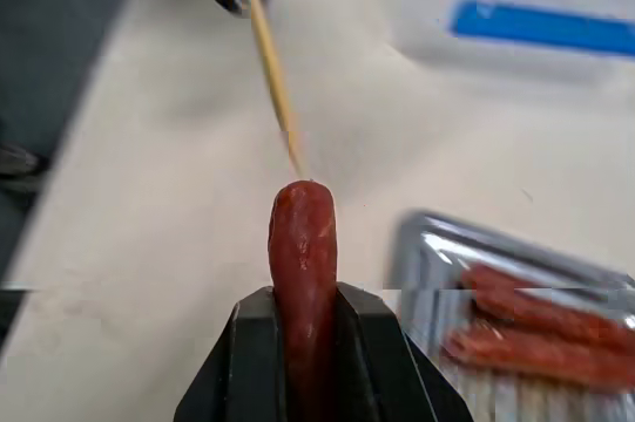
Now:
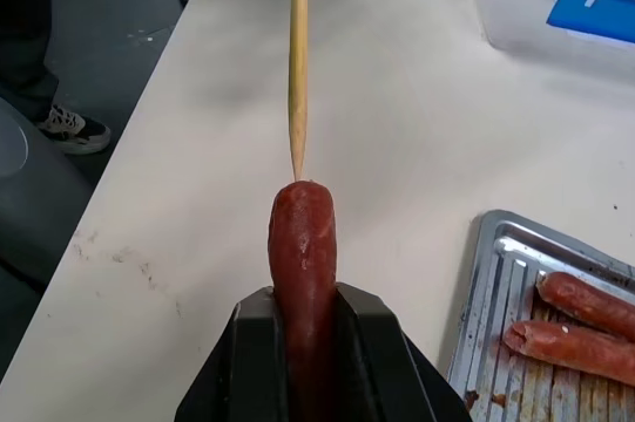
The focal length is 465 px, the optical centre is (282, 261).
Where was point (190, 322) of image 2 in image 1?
[143, 362]
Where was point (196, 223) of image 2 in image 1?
[143, 263]
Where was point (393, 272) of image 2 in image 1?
hidden
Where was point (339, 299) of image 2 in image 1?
on the gripper
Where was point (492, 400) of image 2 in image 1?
hidden
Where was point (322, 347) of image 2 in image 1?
on the gripper
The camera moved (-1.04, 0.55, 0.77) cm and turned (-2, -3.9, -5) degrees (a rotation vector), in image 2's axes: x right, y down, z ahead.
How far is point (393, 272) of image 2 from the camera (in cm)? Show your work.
Same point in image 1: hidden, so can't triangulate
Depth by eye ≈ 20.9 cm
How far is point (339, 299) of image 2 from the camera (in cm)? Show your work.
Same point in image 1: it moves with the camera, so can't triangulate
Depth by eye ≈ 8.8 cm
